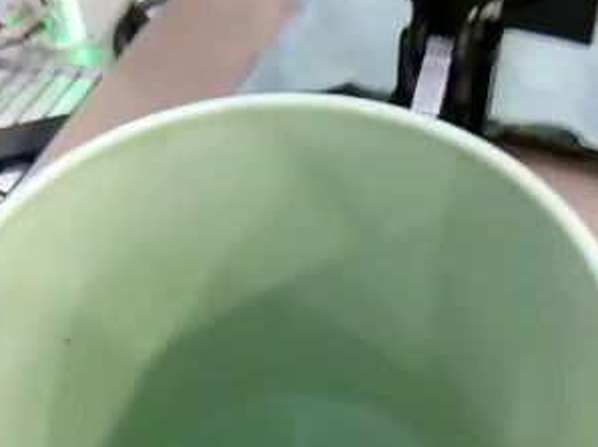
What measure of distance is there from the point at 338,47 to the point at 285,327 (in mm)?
508

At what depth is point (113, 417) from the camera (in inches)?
5.05

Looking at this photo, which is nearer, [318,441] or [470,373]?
[470,373]

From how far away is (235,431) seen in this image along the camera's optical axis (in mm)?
148

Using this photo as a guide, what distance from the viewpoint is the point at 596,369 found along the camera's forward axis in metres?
0.09

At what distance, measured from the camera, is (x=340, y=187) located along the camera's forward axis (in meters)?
0.12

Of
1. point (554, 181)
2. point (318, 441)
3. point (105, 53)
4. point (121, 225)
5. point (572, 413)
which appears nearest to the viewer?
point (572, 413)

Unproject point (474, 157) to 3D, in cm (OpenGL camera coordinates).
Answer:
(2.5, 1.0, -10.3)

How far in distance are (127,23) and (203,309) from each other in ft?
2.75

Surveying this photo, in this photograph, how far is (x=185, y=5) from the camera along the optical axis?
0.71 meters

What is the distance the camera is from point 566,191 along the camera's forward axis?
0.51 metres

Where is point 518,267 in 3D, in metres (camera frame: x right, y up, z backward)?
(0.032, -0.006, -0.103)

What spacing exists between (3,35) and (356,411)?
0.87 m

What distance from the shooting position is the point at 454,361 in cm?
12.5

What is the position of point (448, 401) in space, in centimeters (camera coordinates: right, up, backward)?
(2.8, -3.3, -13.0)

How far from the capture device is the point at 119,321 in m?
0.12

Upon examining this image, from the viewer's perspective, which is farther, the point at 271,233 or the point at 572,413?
the point at 271,233

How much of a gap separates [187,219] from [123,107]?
0.47 m

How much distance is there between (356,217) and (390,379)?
0.119ft

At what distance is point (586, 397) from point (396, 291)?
4.4cm

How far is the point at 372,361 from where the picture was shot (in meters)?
0.14

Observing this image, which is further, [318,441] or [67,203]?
[318,441]

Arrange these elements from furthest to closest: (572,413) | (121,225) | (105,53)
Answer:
(105,53) → (121,225) → (572,413)
